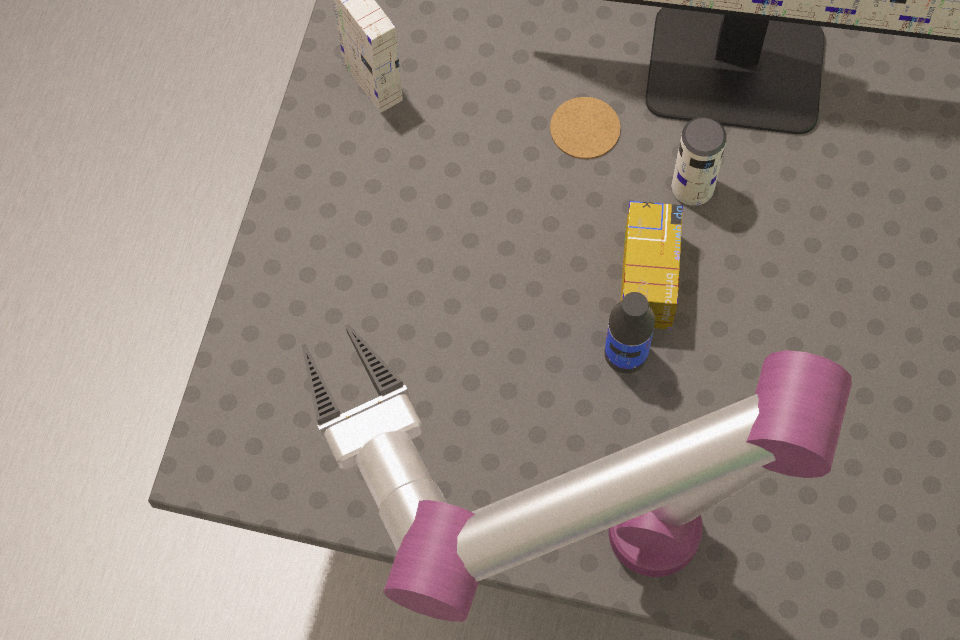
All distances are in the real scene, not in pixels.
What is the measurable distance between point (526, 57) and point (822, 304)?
19.71 inches

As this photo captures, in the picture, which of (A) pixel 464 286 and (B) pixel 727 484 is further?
(A) pixel 464 286

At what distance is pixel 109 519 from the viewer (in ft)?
9.069

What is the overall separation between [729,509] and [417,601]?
538mm

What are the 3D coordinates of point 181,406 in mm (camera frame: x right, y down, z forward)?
(-354, 102, 1980)

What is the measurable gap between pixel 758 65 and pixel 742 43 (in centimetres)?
5.2

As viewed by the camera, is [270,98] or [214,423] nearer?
[214,423]

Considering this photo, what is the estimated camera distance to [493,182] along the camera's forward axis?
2097 mm

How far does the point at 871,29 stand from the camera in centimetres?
202.7

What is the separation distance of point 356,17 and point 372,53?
4.7 cm

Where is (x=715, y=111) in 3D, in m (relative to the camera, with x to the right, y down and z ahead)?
(0.299, -0.265, 2.123)

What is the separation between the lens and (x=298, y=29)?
3147 millimetres

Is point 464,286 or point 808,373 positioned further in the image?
point 464,286

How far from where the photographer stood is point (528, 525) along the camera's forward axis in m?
1.486

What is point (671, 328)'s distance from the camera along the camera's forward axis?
2009 mm

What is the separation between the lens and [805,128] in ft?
6.928

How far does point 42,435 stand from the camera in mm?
2825
